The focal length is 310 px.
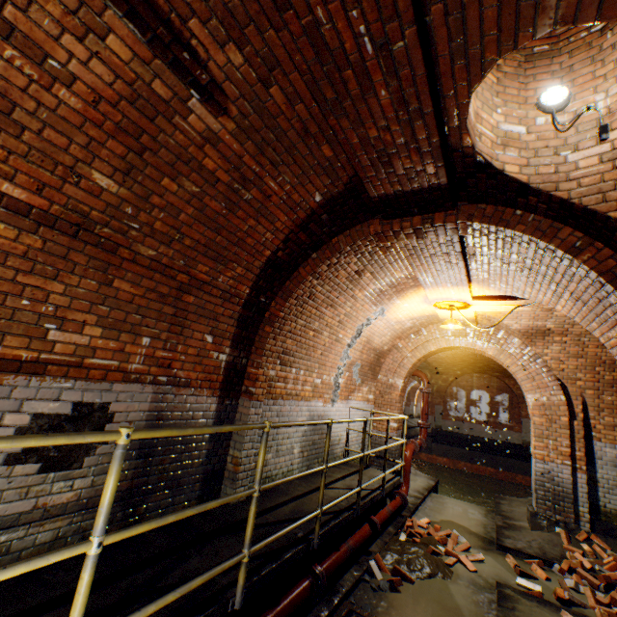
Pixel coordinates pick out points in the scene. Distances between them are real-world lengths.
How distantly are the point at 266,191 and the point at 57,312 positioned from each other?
7.14 ft

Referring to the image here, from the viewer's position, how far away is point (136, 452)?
3.10 metres

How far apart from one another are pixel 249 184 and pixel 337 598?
16.3 ft

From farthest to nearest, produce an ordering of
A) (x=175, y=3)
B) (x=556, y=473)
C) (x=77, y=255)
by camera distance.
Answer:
1. (x=556, y=473)
2. (x=77, y=255)
3. (x=175, y=3)

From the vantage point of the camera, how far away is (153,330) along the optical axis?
3.19 metres

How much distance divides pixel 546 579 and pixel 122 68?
28.4 ft

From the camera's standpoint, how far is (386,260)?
5.16 metres

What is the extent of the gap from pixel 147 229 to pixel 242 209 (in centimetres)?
96

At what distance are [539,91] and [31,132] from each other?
4321 mm

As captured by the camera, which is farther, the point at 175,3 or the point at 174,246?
the point at 174,246

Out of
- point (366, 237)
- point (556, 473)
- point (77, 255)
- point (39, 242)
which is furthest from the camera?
point (556, 473)

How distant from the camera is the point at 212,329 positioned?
3.83 meters

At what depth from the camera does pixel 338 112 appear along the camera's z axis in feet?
8.14

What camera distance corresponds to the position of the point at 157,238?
9.68 ft

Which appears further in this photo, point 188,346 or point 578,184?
point 188,346

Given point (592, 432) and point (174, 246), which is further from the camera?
point (592, 432)

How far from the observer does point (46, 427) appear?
243 centimetres

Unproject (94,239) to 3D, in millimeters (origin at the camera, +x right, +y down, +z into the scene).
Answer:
(-1789, -577, 2584)

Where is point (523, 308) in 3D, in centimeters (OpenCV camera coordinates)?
(449, 1, 642)

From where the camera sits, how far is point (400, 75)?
6.99ft

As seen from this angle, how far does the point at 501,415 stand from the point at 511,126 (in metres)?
21.7

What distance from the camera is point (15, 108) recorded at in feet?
6.37

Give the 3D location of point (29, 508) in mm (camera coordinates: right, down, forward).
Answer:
(-2161, 1549, 2389)
